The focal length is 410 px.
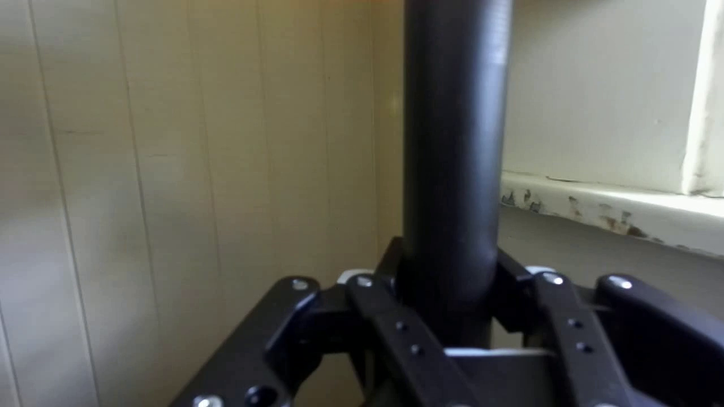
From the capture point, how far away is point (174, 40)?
19.29 inches

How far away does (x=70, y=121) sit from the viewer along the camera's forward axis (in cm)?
47.0

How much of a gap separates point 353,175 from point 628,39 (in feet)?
1.354

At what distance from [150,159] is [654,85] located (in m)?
0.502

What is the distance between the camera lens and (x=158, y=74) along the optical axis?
0.491 meters

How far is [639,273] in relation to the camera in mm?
208

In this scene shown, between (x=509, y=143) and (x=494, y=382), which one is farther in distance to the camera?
(x=509, y=143)

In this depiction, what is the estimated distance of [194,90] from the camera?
1.660 feet

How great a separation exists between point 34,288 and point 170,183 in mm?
195

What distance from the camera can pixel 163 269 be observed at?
1.751 feet

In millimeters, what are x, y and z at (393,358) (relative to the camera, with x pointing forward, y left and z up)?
(86, -6, -32)

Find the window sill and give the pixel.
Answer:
(599,211)

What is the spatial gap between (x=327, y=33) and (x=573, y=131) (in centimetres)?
39.3

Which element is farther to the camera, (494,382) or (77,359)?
(77,359)

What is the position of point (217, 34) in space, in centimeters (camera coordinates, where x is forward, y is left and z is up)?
(50.4, 17.8, 20.9)

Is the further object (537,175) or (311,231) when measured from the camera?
(311,231)

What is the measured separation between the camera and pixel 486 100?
11.8cm

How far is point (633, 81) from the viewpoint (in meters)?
0.212
